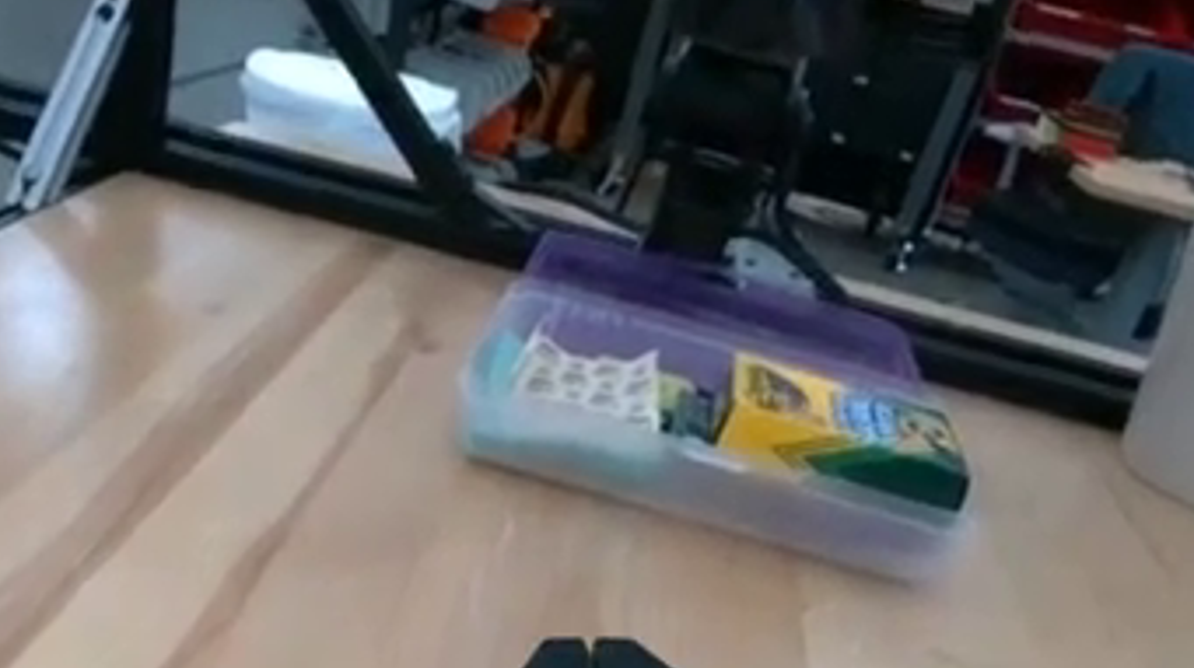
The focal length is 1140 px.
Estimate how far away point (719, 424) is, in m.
0.46
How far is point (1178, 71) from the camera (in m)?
3.02
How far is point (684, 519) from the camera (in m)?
0.46
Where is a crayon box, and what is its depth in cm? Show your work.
Pixel: (838, 428)
Edges: (728, 404), (964, 459)
Apparent size = sqrt((964 - 728)**2 + (459 - 404)**2) = 242 px
Physical size ~ 9.6 cm
Distance from the camera = focal length * physical size / apparent size = 1140 * 9.6 / 242 = 45.2 cm
